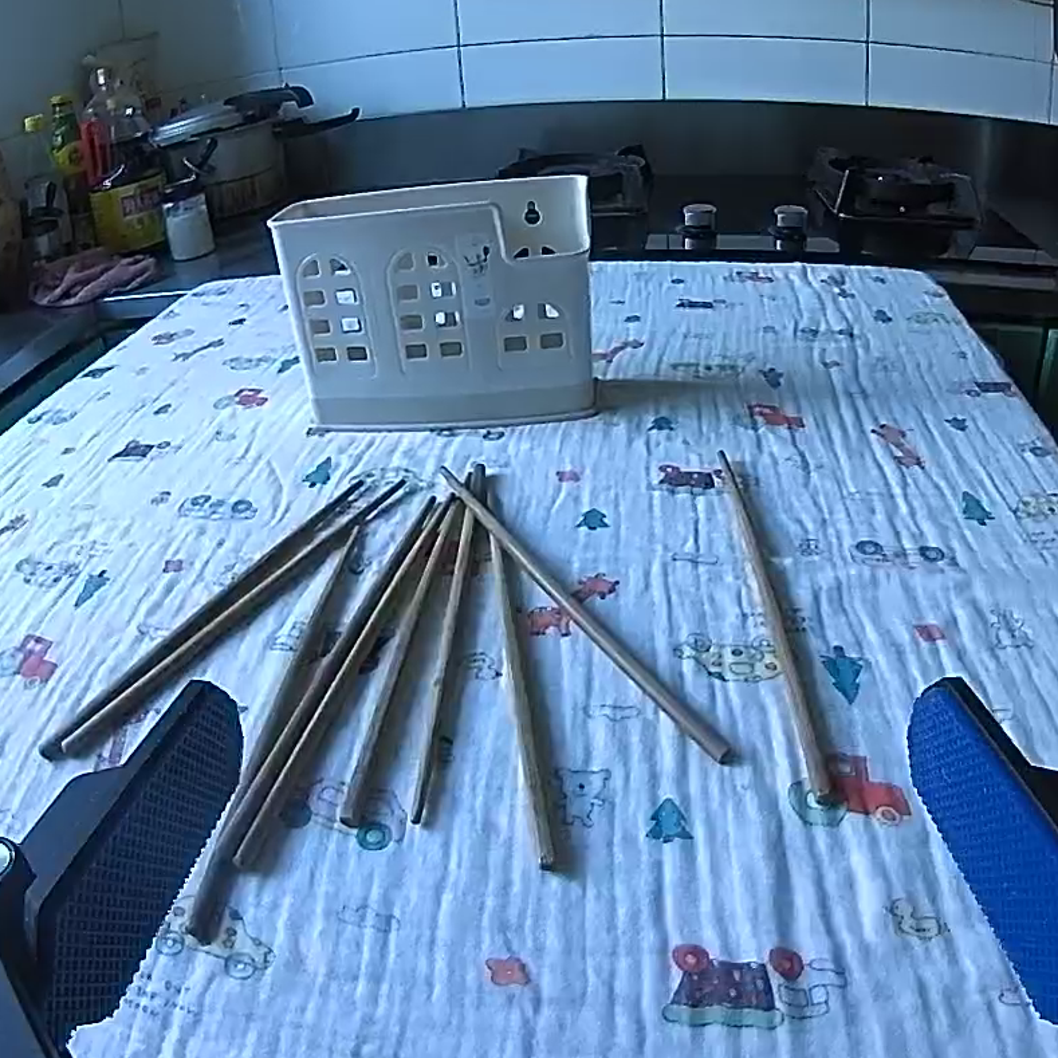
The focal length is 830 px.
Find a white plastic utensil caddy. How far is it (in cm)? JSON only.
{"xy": [439, 303], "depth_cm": 49.0}
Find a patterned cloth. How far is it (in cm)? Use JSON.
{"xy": [752, 1042], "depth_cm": 19.2}
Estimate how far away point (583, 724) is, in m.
0.310
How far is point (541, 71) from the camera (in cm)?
124.3
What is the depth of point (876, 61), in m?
1.151
